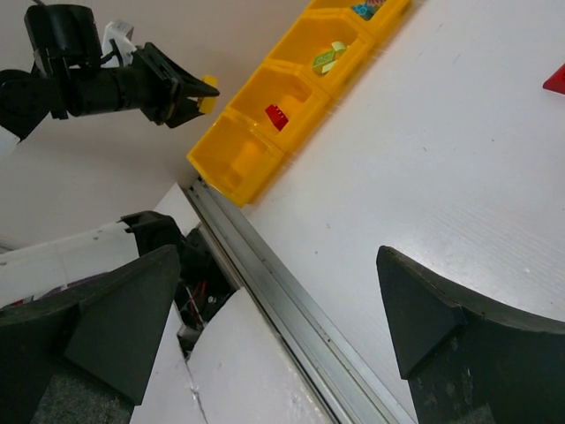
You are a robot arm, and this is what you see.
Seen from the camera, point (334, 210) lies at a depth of 48.8 centimeters.
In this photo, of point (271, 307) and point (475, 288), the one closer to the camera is point (475, 288).
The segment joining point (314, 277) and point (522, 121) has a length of 30.2 centimeters.
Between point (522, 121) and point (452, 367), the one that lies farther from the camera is point (522, 121).
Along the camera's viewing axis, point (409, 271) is 11.1 centimeters out.
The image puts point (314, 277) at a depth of 45.3 centimeters.
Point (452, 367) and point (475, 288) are 29.0 centimeters apart.
